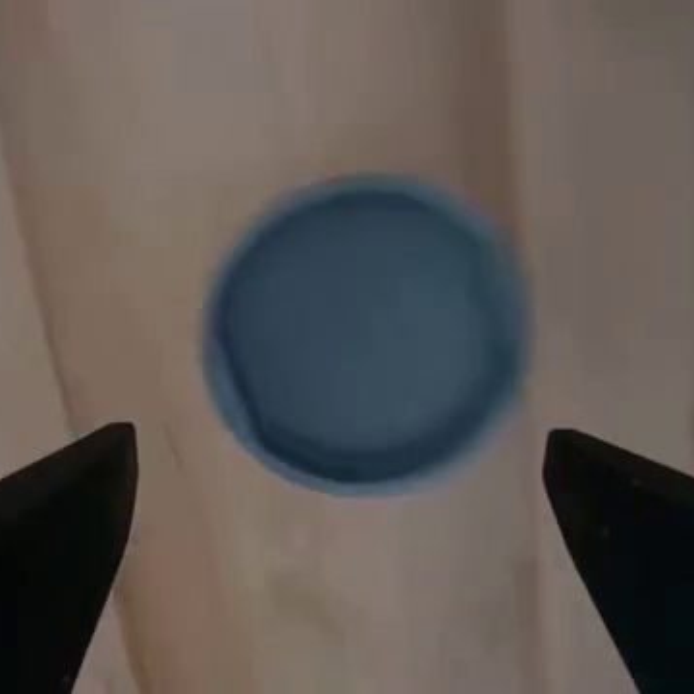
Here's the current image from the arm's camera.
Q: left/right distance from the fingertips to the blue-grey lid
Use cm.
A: right by 0.9 centimetres
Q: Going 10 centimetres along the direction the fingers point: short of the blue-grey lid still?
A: no
